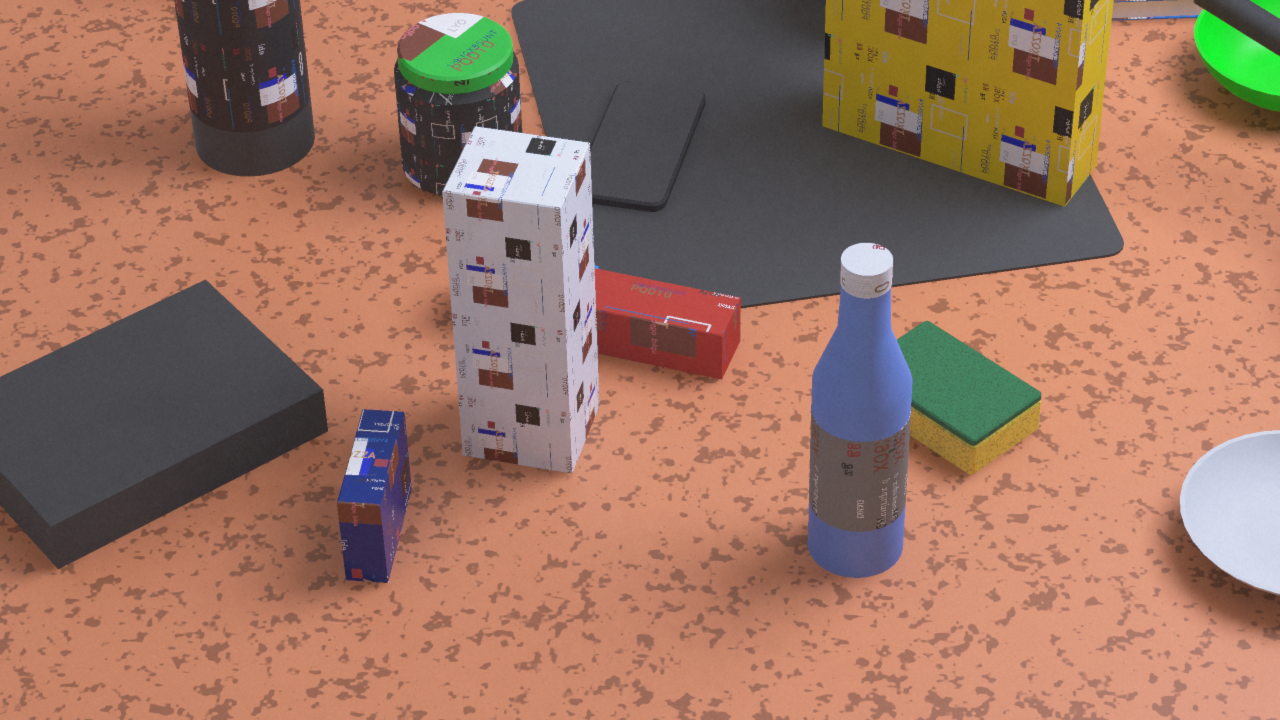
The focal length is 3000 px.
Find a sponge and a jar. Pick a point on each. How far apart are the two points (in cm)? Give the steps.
Sponge: pixel (965, 399), depth ≈ 193.9 cm
Jar: pixel (452, 91), depth ≈ 209.3 cm
Difference in the image plane ≈ 40.2 cm
Depth difference = 209.3 - 193.9 = 15.4 cm
Straight-line distance = √(difference in the image plane² + depth difference²) = √(40.2² + 15.4²) = 43.0 cm
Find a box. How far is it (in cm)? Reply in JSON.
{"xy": [146, 420], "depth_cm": 192.8}
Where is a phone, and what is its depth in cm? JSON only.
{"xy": [643, 144], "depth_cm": 218.6}
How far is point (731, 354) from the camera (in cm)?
201.7
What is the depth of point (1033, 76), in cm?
207.9
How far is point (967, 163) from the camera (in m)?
2.16
